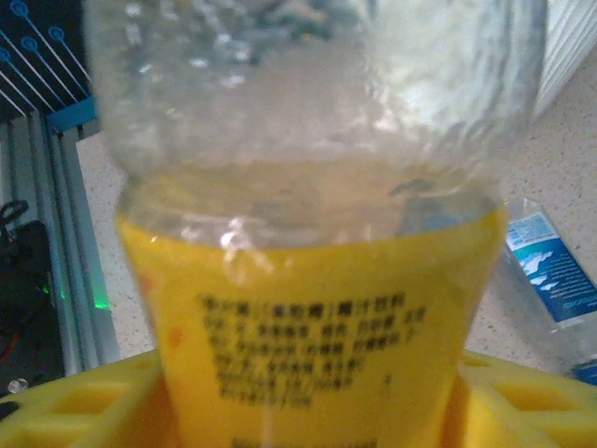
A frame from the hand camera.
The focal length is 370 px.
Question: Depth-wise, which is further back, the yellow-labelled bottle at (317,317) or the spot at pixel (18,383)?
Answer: spot at pixel (18,383)

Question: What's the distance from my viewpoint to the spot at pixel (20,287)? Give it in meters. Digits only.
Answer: 0.352

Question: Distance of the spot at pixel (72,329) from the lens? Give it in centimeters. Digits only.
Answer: 36.7

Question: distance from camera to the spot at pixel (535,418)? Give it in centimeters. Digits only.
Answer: 5.8

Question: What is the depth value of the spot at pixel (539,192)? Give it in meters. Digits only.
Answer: 0.376

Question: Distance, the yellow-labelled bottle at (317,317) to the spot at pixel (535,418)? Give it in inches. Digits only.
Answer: 1.6

